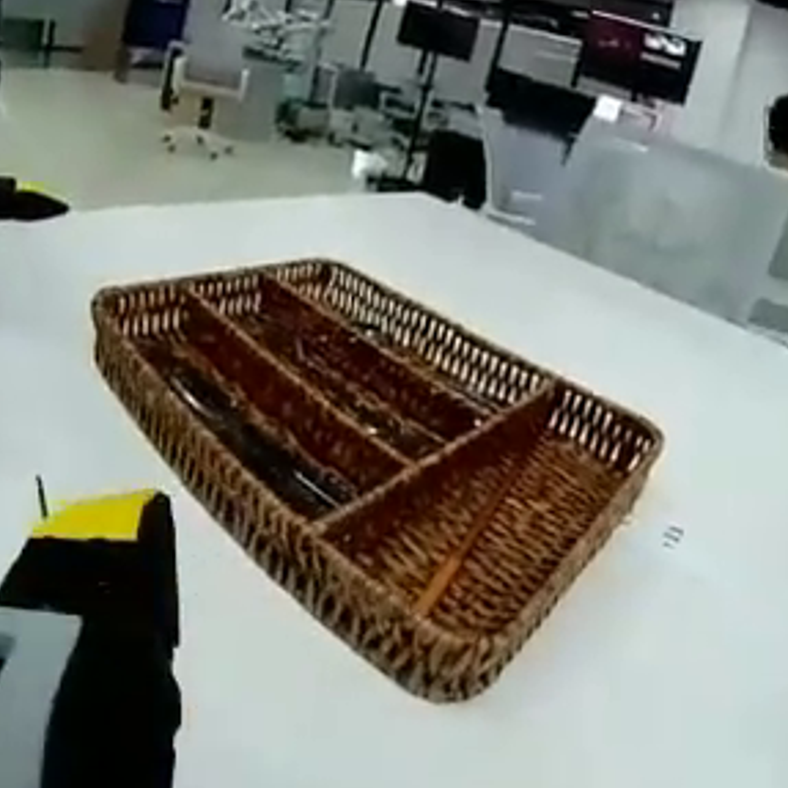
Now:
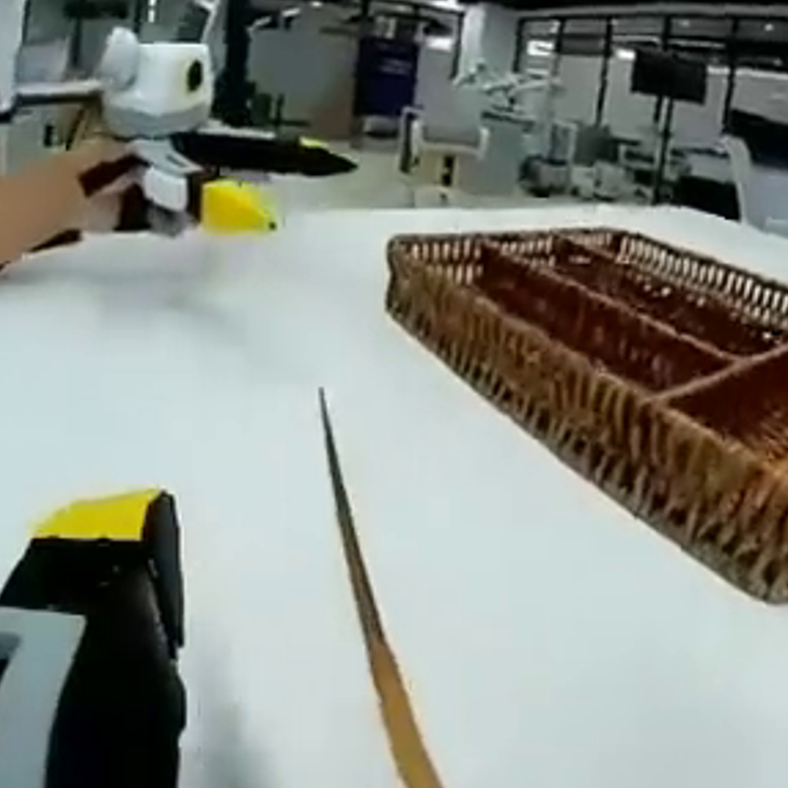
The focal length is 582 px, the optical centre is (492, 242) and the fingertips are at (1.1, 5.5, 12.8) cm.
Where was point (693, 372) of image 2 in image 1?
[366, 471]
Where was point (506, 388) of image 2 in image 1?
[199, 473]
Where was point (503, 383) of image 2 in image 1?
[196, 467]
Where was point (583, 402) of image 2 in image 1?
[256, 515]
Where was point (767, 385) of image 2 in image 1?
[445, 471]
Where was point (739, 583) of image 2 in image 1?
[403, 686]
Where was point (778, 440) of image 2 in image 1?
[455, 526]
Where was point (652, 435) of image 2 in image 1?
[314, 560]
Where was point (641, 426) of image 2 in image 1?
[304, 552]
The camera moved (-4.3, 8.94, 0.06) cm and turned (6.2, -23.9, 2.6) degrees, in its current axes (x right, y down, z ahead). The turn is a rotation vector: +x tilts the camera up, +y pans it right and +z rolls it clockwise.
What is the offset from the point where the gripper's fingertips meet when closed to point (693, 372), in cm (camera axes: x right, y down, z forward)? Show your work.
Match in image 1: (366, 471)
Lens distortion: large, but it mostly cancels out here
Without the rotation = (366, 471) rotated by (-6.2, 23.9, -2.6) degrees = (625, 549)
Shift in y = 549 - 372 = 177 px
Pixels from centre = 549 - 242 = 307 px
Depth = (focal length * move down - pixels from centre * move ahead) / shift = (582 * 8.94 - 307 * 0.06) / 177 = (5203.08 - 18.42) / 177 = 5184.66 / 177 = 29.3 cm
Right of the camera ≈ 10.7 cm
Down from the camera ≈ 7.0 cm
Offset = (right, down, depth) - fingertips = (10.7, 7.0, 29.3) - (1.1, 5.5, 12.8) = (9.6, 1.5, 16.5) cm
Between the fingers? no
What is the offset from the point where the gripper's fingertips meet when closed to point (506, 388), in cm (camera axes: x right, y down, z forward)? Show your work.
Match in image 1: (199, 473)
Lens distortion: too large to triangulate
Depth by eye ≈ 29.9 cm
Right of the camera ≈ 0.7 cm
Down from the camera ≈ 7.7 cm
Offset = (right, down, depth) - fingertips = (0.7, 7.7, 29.9) - (1.1, 5.5, 12.8) = (-0.4, 2.2, 17.1) cm
Between the fingers? no
